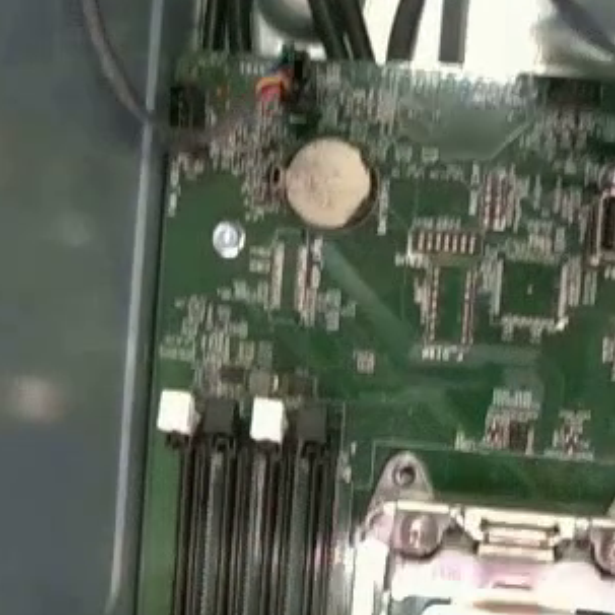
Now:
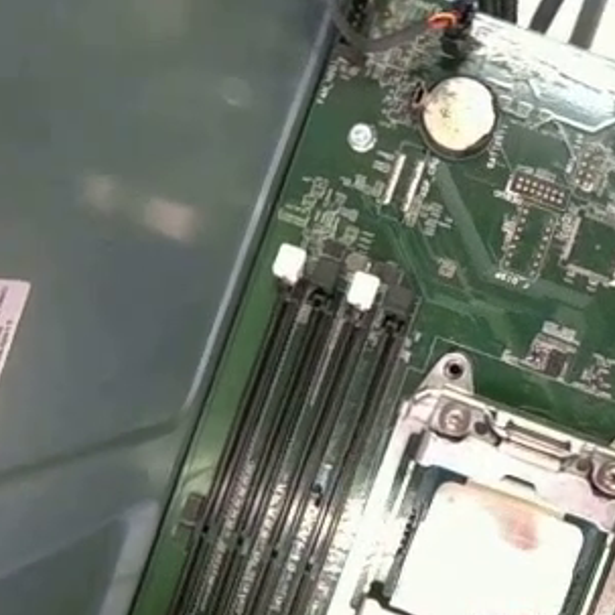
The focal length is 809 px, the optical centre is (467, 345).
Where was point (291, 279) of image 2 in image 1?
[183, 429]
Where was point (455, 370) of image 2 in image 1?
[406, 474]
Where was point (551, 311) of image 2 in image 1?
[497, 377]
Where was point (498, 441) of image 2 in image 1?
[475, 545]
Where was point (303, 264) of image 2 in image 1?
[192, 409]
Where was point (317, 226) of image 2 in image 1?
[207, 354]
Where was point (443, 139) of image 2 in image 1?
[319, 216]
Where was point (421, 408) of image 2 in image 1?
[377, 531]
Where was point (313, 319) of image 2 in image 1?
[228, 465]
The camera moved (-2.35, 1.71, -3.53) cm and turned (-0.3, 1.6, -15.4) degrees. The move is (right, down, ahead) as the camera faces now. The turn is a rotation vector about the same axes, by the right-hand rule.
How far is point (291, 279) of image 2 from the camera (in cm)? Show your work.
Match in image 1: (183, 429)
Lens distortion: small
Corrected for the turn = (183, 429) rotated by (0.3, -1.6, 15.4) degrees = (146, 343)
Shift in x = 146 - 291 = -145 px
Pixels from centre = 146 - 467 = -321 px
Depth = (focal length * move right - pixels from centre * move ahead) / shift = (809 * (-2.35) - (-321) * (-3.53)) / (-145) = (-1901.15 - 1133.13) / (-145) = -3034.28 / (-145) = 20.9 cm
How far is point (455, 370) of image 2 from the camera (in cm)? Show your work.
Match in image 1: (406, 474)
Lens distortion: small
Corrected for the turn = (406, 474) rotated by (0.3, -1.6, 15.4) degrees = (352, 446)
Shift in x = 352 - 455 = -103 px
Pixels from centre = 352 - 467 = -115 px
Depth = (focal length * move right - pixels from centre * move ahead) / shift = (809 * (-2.35) - (-115) * (-3.53)) / (-103) = (-1901.15 - 405.95) / (-103) = -2307.1 / (-103) = 22.4 cm
